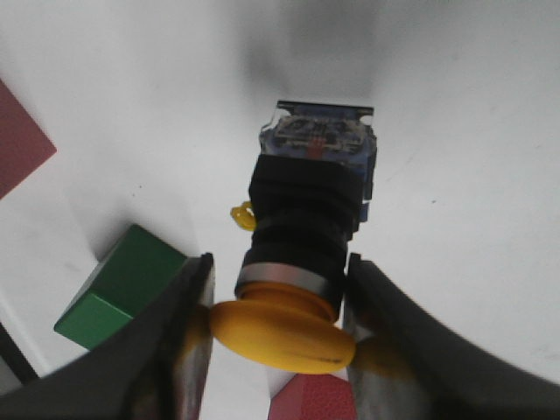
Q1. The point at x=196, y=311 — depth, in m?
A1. Roughly 0.096 m from the viewpoint.

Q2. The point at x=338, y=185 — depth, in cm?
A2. It's about 11.7 cm away.

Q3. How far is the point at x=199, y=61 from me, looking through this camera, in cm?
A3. The camera is 18.1 cm from the point at x=199, y=61.

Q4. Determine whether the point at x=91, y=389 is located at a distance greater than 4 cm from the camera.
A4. Yes.

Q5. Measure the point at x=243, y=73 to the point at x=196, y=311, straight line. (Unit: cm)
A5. Just about 11.3 cm.

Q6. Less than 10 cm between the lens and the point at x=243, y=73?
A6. No.

